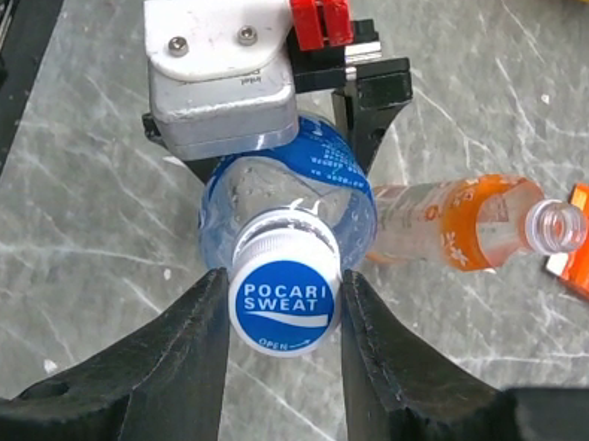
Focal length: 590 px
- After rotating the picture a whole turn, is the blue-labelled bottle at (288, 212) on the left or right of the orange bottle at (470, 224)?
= left
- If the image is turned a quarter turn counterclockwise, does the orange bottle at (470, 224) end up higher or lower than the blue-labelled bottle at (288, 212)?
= higher
